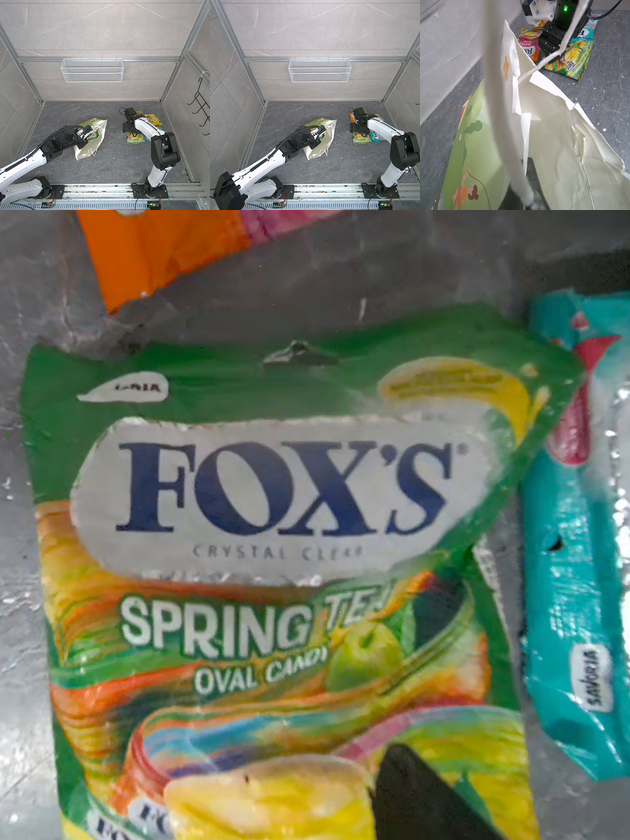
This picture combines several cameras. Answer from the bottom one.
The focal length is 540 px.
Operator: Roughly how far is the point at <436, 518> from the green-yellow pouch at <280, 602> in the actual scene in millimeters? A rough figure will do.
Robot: 39
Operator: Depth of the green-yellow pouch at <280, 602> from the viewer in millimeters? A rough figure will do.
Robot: 122
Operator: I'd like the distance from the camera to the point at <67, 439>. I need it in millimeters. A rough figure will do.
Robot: 112
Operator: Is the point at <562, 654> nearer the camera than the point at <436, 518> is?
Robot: Nope.
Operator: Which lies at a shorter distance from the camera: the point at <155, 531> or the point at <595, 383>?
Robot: point at <155, 531>
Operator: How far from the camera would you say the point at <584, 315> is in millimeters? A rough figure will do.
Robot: 163
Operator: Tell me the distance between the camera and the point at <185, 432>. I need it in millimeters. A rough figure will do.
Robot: 116
